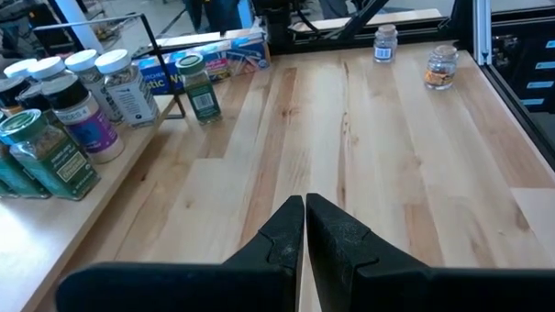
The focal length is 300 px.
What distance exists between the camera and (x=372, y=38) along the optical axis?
0.615 m

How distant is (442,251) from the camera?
0.289 m

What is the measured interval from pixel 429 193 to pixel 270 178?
0.193 meters

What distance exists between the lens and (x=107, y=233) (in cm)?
36.9

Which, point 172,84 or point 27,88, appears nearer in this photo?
point 27,88

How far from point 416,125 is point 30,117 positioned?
0.470m

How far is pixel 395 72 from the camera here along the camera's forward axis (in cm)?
53.8

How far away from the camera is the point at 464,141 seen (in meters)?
0.392

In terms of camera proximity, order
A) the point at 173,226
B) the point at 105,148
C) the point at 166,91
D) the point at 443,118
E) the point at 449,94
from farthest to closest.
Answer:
the point at 166,91, the point at 449,94, the point at 443,118, the point at 105,148, the point at 173,226

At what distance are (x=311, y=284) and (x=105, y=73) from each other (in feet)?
1.191

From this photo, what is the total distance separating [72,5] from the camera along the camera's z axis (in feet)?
7.791

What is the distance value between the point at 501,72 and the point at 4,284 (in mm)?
864

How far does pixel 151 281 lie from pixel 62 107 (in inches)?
15.49

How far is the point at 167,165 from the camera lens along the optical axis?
0.447 m

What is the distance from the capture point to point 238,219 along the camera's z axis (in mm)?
354

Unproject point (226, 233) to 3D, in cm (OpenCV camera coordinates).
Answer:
(-6.0, 9.0, 34.3)

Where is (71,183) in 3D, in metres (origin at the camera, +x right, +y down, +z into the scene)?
(-0.240, 0.031, 0.338)

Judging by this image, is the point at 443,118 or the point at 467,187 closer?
the point at 467,187

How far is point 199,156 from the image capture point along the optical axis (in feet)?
1.484

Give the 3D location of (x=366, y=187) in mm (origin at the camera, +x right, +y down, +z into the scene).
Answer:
(107, 38, 360)

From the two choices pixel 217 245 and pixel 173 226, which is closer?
pixel 217 245

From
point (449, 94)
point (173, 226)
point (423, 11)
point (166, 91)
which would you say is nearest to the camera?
point (173, 226)

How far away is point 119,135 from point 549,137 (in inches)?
22.96
